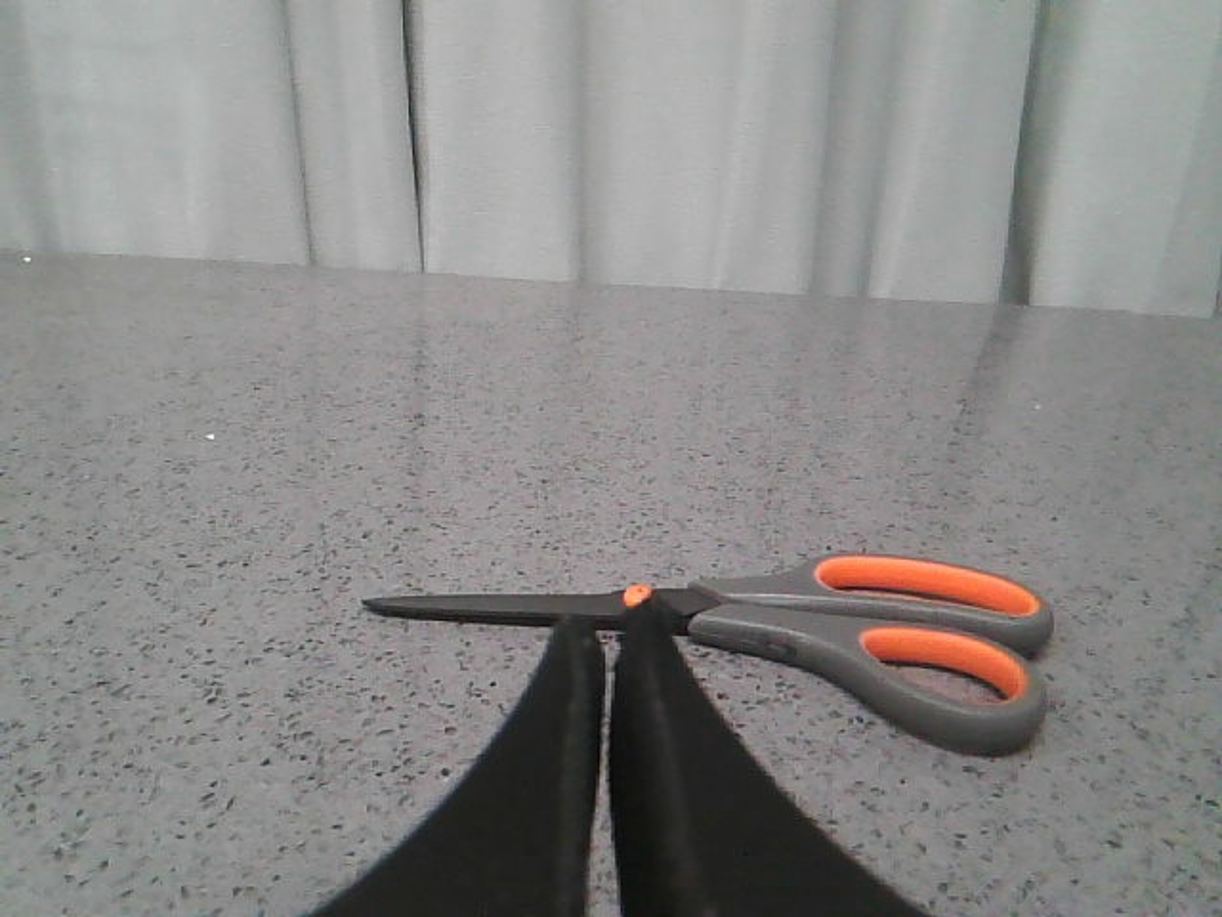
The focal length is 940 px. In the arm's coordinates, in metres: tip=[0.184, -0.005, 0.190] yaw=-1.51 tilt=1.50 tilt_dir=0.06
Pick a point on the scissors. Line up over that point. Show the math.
Scissors: pixel (802, 623)
Spot straight below the gripper: below the picture
Gap right in the picture ≈ 0.062 m
Gap up in the picture ≈ 0.130 m
Picture right, in the arm's axes = (cos(yaw), sin(yaw)) = (cos(-1.51), sin(-1.51)) = (0.061, -0.998)
Picture up, in the arm's axes = (-sin(yaw), cos(yaw)) = (0.998, 0.061)
Move = gap right · picture right + gap up · picture up = 0.062 · (0.061, -0.998) + 0.130 · (0.998, 0.061) = (0.134, -0.054) m
New position = tip + move = (0.184, -0.005) + (0.134, -0.054) = (0.318, -0.059) m
Length of the move = √(0.134² + (-0.054)²) = 0.144 m
Lined up before the move (within 0.02 m)? 0.144 ≥ 0.02, so no
